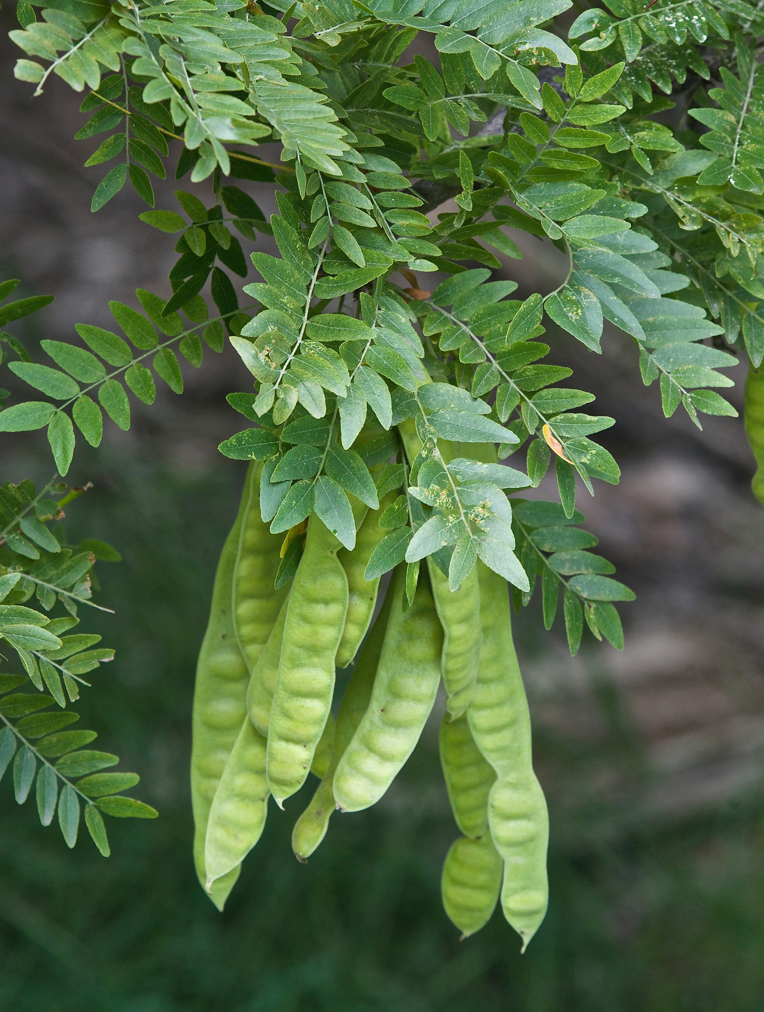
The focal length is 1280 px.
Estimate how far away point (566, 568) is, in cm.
56.4
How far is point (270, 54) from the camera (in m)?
0.448
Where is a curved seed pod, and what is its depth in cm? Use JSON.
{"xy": [215, 706], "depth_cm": 58.5}
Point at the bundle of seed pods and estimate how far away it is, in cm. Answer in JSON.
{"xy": [373, 712], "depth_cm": 53.1}
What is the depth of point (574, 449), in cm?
48.1
